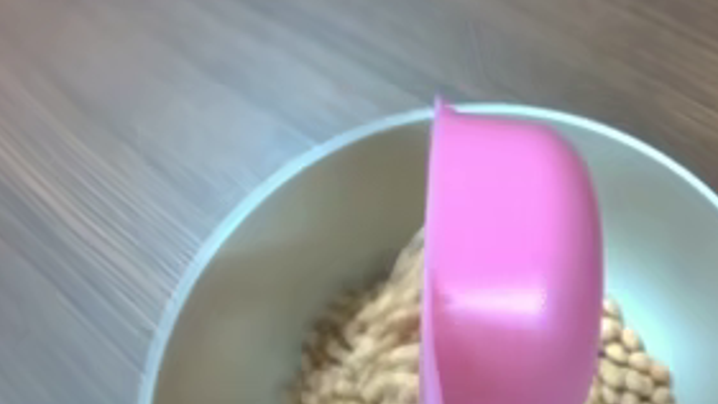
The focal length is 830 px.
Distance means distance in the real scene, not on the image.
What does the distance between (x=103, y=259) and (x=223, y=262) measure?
0.503 feet

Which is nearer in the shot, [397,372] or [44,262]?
[397,372]

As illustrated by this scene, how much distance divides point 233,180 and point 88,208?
0.225 ft

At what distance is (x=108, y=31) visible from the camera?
0.444 metres

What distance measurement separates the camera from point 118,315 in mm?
359

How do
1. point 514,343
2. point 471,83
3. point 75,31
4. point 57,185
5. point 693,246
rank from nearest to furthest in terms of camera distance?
point 514,343, point 693,246, point 471,83, point 57,185, point 75,31

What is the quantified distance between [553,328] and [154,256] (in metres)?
0.282

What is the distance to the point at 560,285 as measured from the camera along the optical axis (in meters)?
0.111

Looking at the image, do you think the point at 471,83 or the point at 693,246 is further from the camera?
the point at 471,83

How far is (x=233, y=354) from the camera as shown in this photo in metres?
0.247

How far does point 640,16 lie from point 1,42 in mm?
328

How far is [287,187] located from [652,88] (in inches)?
7.27

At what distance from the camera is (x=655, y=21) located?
0.361 m

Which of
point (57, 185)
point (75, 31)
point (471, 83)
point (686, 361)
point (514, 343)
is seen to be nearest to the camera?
point (514, 343)

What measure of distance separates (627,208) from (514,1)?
18.4 centimetres

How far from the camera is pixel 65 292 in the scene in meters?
0.372

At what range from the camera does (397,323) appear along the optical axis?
261mm

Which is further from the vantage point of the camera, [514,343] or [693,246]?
[693,246]

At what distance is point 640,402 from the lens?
0.806 feet

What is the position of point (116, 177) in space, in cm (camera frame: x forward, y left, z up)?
(39.5, 10.9, 1.1)

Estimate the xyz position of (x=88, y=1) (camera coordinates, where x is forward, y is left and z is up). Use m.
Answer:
(0.458, 0.141, 0.106)

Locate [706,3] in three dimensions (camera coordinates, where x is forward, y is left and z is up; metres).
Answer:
(0.358, -0.157, 0.089)

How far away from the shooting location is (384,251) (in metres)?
0.270
